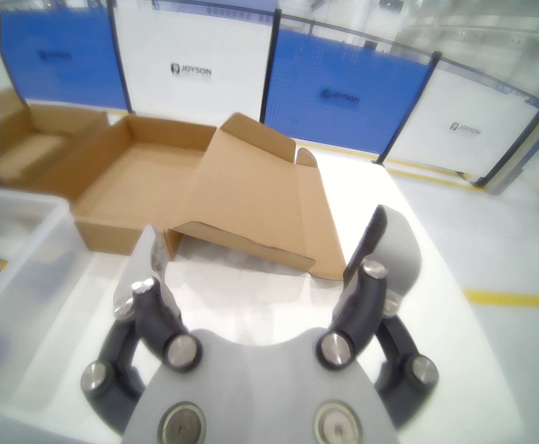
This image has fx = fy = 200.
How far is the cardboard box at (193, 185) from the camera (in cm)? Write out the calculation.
Real size ≈ 49.0 cm
Opposite edges: (53, 168), (326, 201)
Size in the image = sqrt((326 - 53)^2 + (201 - 168)^2) = 275 px
Depth = focal length * real size / size in the image = 200 * 49.0 / 275 = 35.6 cm
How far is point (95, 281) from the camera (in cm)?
25.5
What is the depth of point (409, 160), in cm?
253.3
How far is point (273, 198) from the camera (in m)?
0.38
